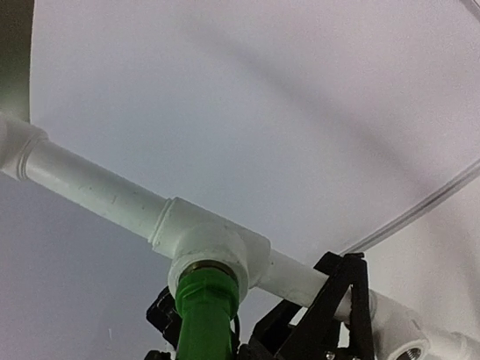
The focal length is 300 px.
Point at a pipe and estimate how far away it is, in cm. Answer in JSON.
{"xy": [100, 190], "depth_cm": 15.6}
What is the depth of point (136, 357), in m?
0.63
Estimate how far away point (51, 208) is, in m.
0.73
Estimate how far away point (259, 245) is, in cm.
16.4
